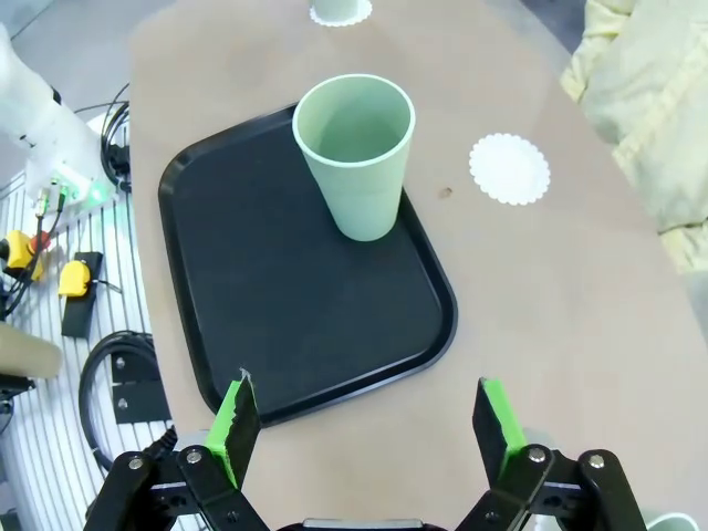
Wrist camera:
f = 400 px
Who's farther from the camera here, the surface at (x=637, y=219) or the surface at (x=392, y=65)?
the surface at (x=392, y=65)
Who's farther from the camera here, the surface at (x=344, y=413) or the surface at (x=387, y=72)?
the surface at (x=387, y=72)
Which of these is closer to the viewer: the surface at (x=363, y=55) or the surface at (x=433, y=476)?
the surface at (x=433, y=476)
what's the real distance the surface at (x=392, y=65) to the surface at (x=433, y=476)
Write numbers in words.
forty-nine centimetres
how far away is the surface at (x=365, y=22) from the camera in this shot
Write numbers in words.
fifty-two centimetres
